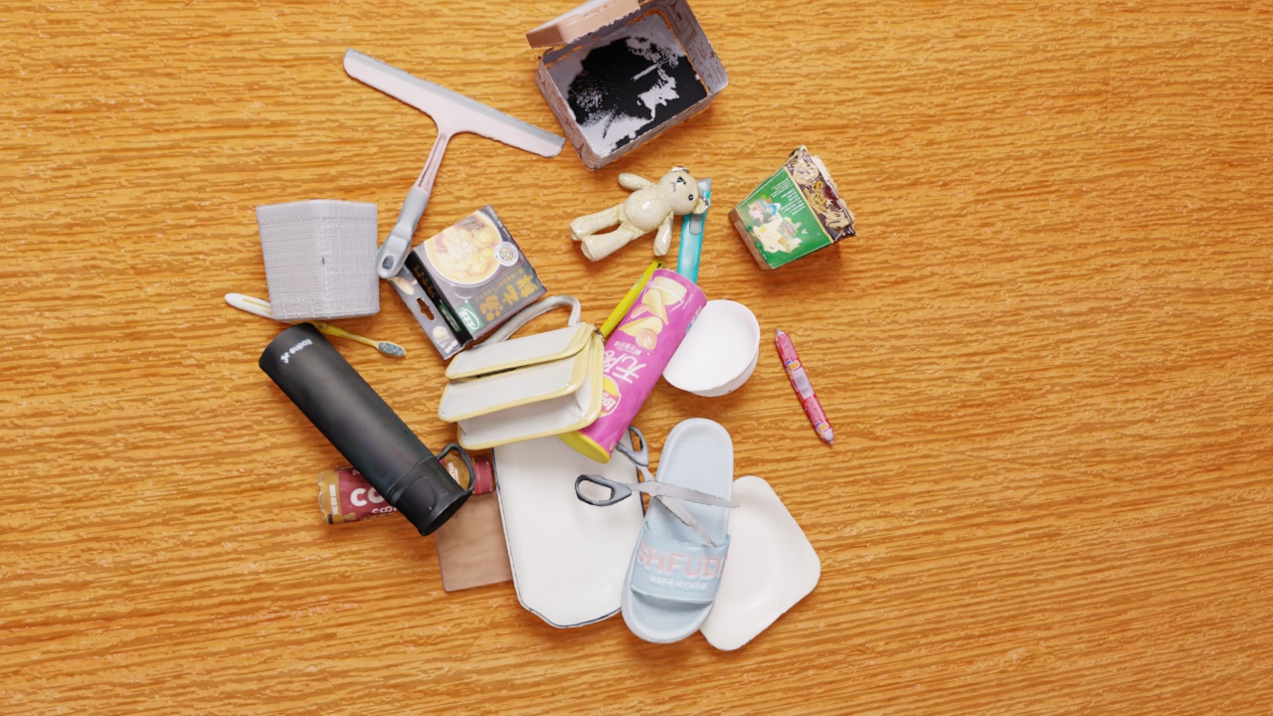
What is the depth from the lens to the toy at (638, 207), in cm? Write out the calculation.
Edges: (569, 230), (708, 201)
Physical size parallel to the image plane ≈ 15.5 cm
Size in the image = √((708 - 569)² + (230 - 201)²) = 142 px
Focal length ≈ 910 px
Distance = focal length × physical size / size in the image = 910 × 15.5 / 142 = 99.3 cm
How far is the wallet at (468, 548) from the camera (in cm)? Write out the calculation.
Edges: (469, 498), (485, 586)
Physical size parallel to the image plane ≈ 9.8 cm
Size in the image = √((485 - 469)² + (586 - 498)²) = 89 px
Distance = focal length × physical size / size in the image = 910 × 9.8 / 89 = 100.2 cm
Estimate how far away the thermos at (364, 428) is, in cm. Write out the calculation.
Edges: (275, 337), (450, 517)
Physical size parallel to the image plane ≈ 25.3 cm
Size in the image = √((450 - 275)² + (517 - 337)²) = 251 px
Distance = focal length × physical size / size in the image = 910 × 25.3 / 251 = 91.7 cm
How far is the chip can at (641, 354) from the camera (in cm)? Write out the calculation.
Edges: (683, 275), (575, 449)
Physical size parallel to the image plane ≈ 21.8 cm
Size in the image = √((683 - 575)² + (449 - 275)²) = 205 px
Distance = focal length × physical size / size in the image = 910 × 21.8 / 205 = 96.8 cm
